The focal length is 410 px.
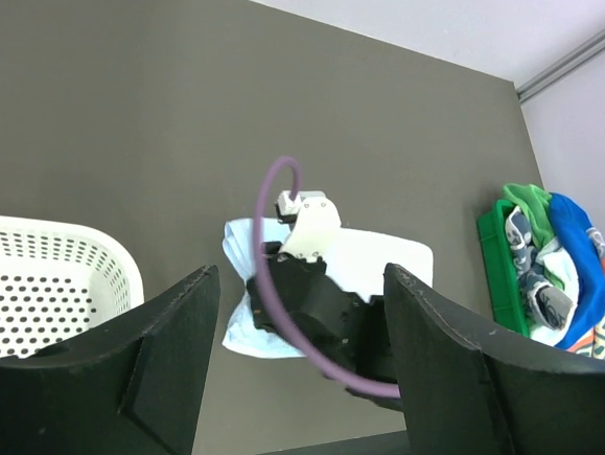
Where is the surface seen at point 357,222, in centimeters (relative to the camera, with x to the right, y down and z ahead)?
(8.8, -0.8, 65.0)

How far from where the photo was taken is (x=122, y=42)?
1.878ft

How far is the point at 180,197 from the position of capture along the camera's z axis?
1.769 feet

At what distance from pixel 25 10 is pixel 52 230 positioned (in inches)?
13.67

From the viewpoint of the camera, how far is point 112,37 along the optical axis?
568 millimetres

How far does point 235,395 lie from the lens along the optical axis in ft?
1.617

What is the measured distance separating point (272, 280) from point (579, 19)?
34.54 inches

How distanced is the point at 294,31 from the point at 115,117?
0.361 metres

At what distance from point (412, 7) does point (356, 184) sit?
365mm

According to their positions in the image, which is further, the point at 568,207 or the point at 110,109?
the point at 568,207

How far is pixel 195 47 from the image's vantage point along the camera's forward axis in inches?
24.50

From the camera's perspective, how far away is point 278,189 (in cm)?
60.7

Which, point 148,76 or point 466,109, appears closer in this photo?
point 148,76

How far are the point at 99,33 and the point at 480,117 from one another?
2.429 feet

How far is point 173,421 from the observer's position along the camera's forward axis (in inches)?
3.90

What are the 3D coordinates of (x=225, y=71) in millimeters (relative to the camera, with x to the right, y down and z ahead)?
(-121, -243, 631)

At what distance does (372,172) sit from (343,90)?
161 millimetres

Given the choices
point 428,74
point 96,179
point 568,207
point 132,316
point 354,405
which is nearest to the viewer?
point 132,316

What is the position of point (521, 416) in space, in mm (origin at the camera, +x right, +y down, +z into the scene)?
(30, 26, 57)

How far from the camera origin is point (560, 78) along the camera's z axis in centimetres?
93.7

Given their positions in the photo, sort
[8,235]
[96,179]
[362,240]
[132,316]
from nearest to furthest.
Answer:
[132,316]
[8,235]
[96,179]
[362,240]

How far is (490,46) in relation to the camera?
0.864 meters

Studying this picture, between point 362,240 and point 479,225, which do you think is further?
point 479,225
